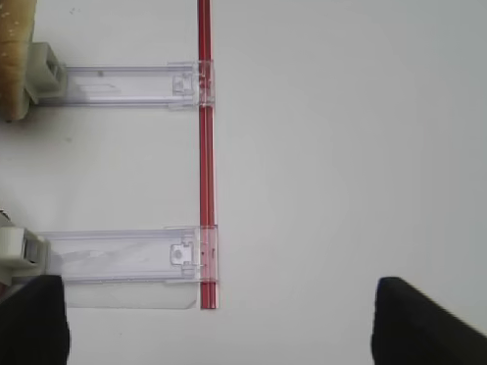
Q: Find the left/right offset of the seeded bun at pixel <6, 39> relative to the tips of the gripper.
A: Maybe 12.6cm to the left.
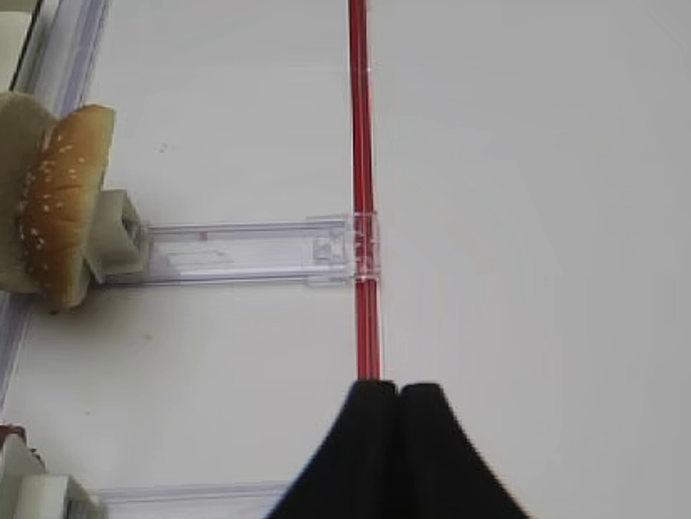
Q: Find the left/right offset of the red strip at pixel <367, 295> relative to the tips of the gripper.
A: Maybe 1.4cm to the left.
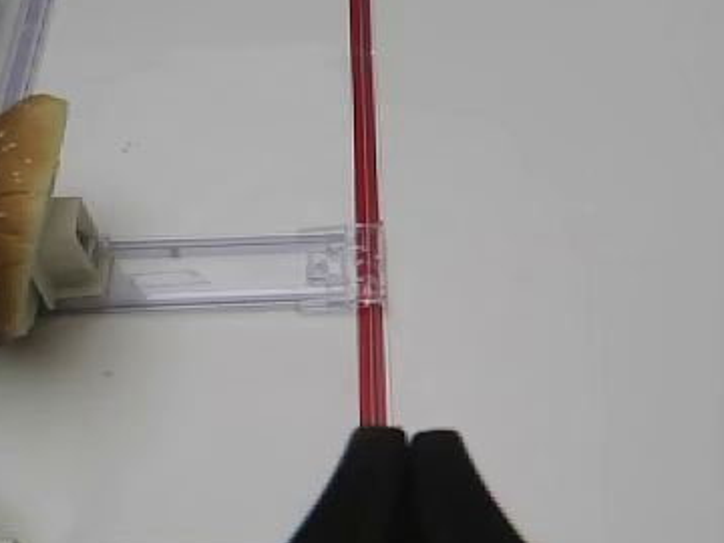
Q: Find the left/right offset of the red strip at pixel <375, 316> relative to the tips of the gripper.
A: Maybe 1.2cm to the left.
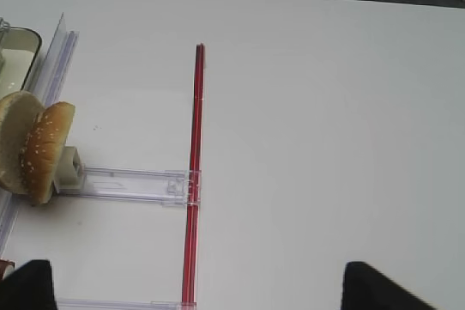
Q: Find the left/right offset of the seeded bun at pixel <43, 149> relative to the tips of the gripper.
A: Maybe 11.9cm to the left.
